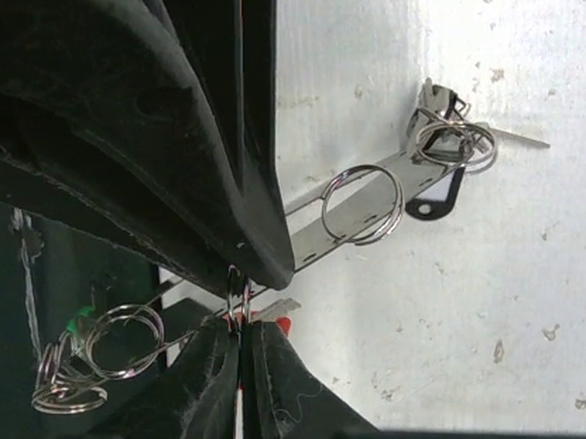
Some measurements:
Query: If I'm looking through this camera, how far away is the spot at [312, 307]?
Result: About 0.287 metres from the camera.
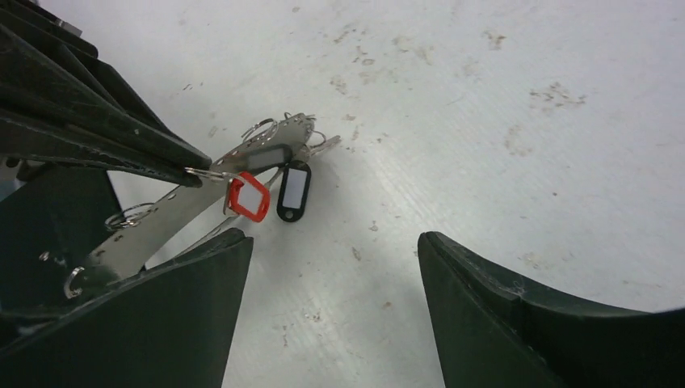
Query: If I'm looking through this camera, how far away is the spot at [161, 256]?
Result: About 0.297 metres from the camera.
